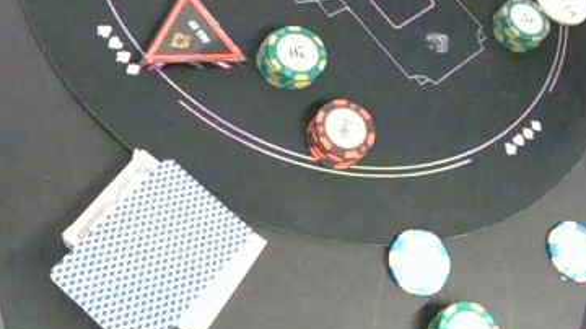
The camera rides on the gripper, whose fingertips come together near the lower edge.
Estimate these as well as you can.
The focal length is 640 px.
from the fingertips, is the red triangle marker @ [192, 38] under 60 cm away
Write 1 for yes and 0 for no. 1
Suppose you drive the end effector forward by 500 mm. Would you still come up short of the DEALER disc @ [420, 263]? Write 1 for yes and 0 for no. 0
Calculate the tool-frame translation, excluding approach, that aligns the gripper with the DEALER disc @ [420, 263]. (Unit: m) right by 0.079, down by 0.192
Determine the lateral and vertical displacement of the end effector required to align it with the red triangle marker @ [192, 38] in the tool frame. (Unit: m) left by 0.066, down by 0.074
